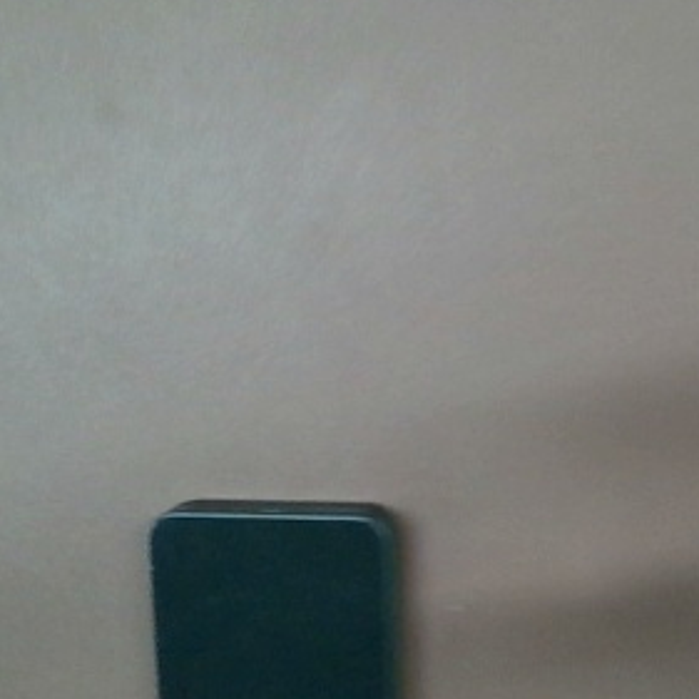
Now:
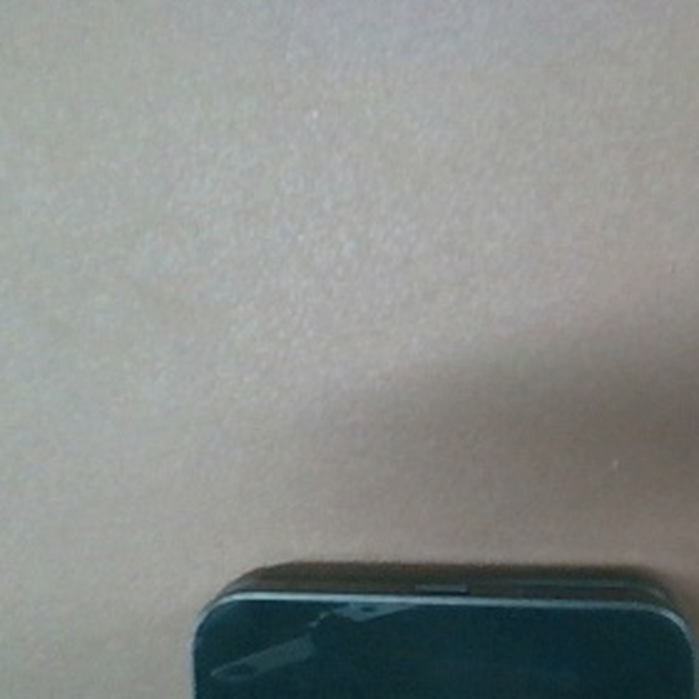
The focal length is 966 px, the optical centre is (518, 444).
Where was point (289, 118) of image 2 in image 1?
[183, 265]
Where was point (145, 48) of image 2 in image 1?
[107, 223]
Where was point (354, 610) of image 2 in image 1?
[206, 520]
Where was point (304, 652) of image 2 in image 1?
[181, 540]
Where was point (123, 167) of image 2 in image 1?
[94, 285]
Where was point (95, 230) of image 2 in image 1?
[78, 316]
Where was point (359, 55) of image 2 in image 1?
[220, 236]
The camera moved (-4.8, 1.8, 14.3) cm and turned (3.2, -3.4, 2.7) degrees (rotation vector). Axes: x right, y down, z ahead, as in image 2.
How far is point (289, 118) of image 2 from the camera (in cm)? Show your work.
Same point in image 1: (183, 265)
Lens distortion: small
With the camera's turn undone = (183, 265) rotated by (-3.2, 3.4, -2.7) degrees = (242, 337)
Parallax in y = 337 − 118 = 219 px
Pixels from centre = 337 − 444 = -107 px
Depth = (focal length × move down − pixels from centre × move ahead) ÷ parallax = (966 × 1.8 − (-107) × 14.3) ÷ 219 = (1738.8 − (-1530.1)) ÷ 219 = 3268.9 ÷ 219 = 14.9 cm
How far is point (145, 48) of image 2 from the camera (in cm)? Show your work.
Same point in image 1: (107, 223)
Lens distortion: small
With the camera's turn undone = (107, 223) rotated by (-3.2, 3.4, -2.7) degrees = (169, 301)
Parallax in y = 301 − 48 = 253 px
Pixels from centre = 301 − 444 = -143 px
Depth = (focal length × move down − pixels from centre × move ahead) ÷ parallax = (966 × 1.8 − (-143) × 14.3) ÷ 253 = (1738.8 − (-2044.9)) ÷ 253 = 3783.7 ÷ 253 = 15.0 cm
